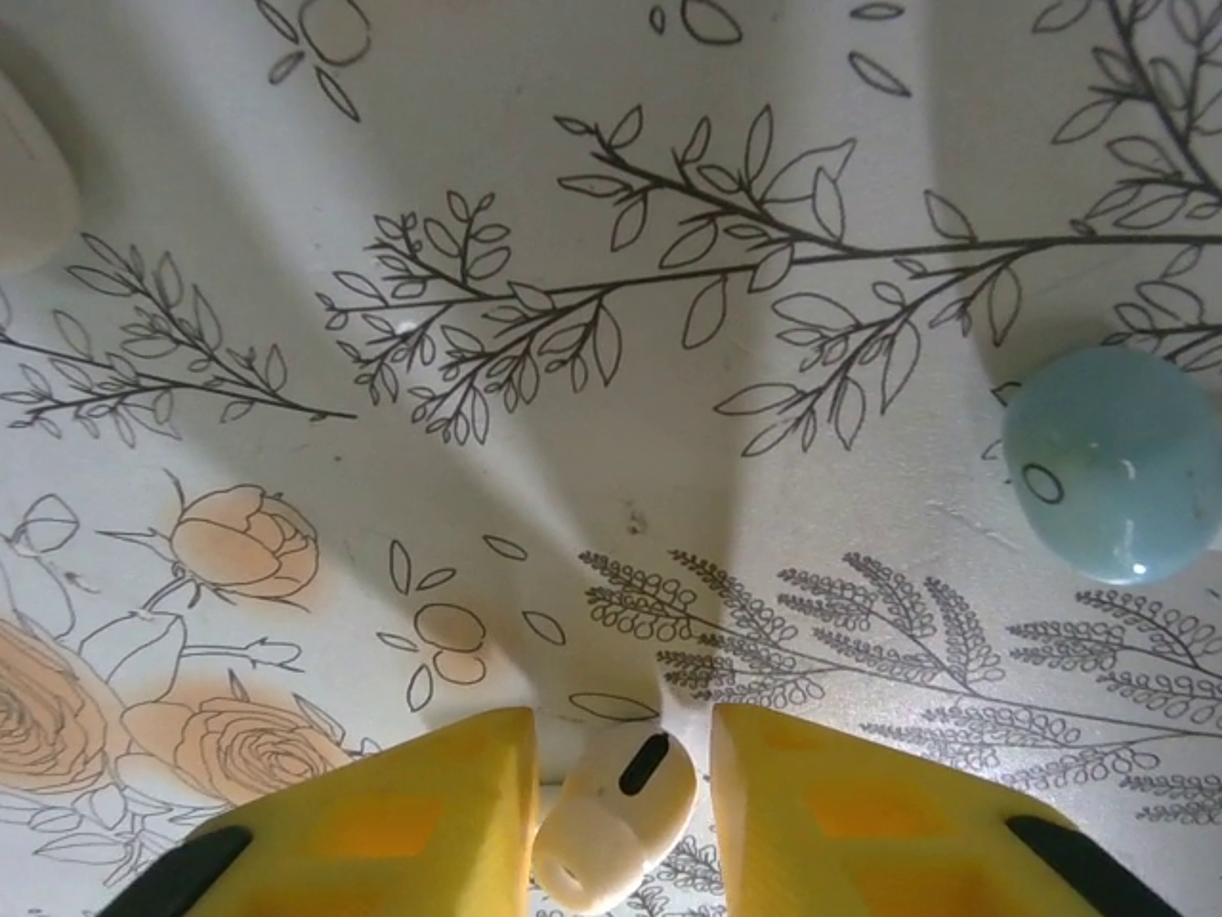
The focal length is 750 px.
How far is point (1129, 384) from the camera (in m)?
0.061
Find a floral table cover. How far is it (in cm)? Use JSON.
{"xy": [573, 230], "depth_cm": 6.7}
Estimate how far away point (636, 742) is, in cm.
9.4
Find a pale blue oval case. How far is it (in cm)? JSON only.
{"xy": [1114, 463], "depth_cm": 6.1}
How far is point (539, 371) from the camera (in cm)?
7.4
